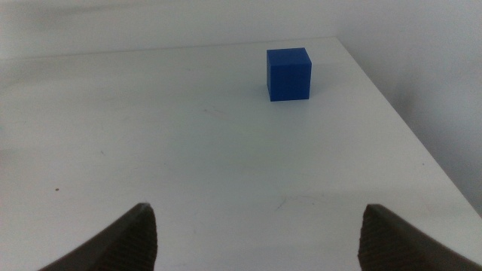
1. Width across the blue cube seen at (288, 64), please. Measure in cm.
5.4
